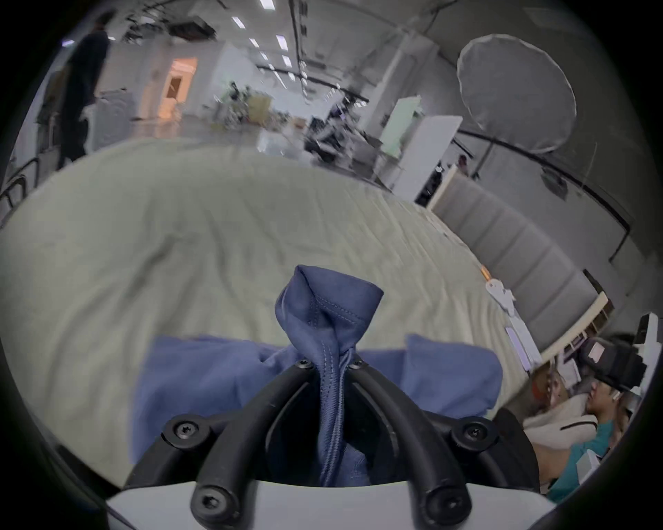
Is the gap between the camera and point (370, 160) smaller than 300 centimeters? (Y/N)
N.
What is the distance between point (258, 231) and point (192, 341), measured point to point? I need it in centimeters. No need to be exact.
23 centimeters.
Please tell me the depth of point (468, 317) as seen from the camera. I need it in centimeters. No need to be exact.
40 centimeters.
